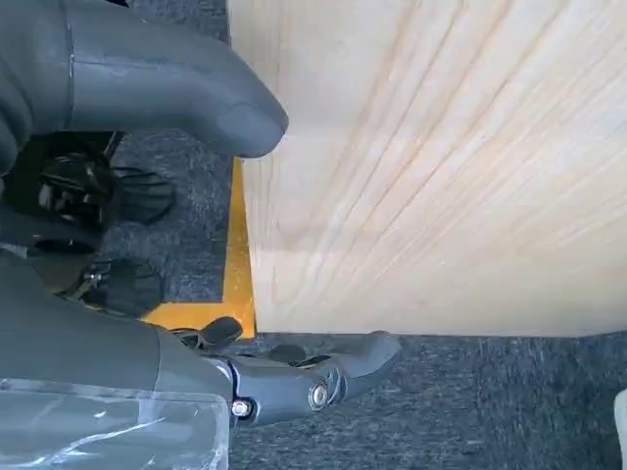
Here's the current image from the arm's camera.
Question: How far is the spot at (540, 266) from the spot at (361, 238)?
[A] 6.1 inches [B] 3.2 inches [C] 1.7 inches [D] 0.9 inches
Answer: [A] 6.1 inches

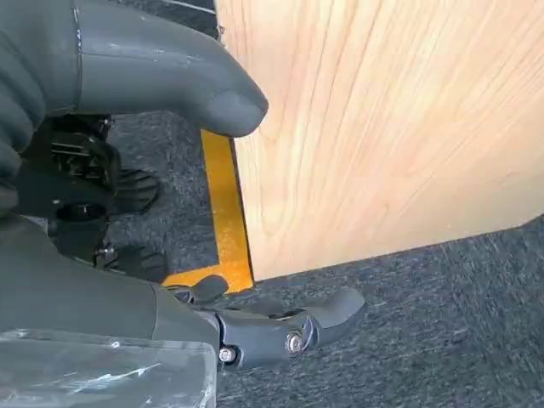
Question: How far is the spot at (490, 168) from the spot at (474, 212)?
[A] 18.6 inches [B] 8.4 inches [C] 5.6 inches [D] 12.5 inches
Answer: [C] 5.6 inches

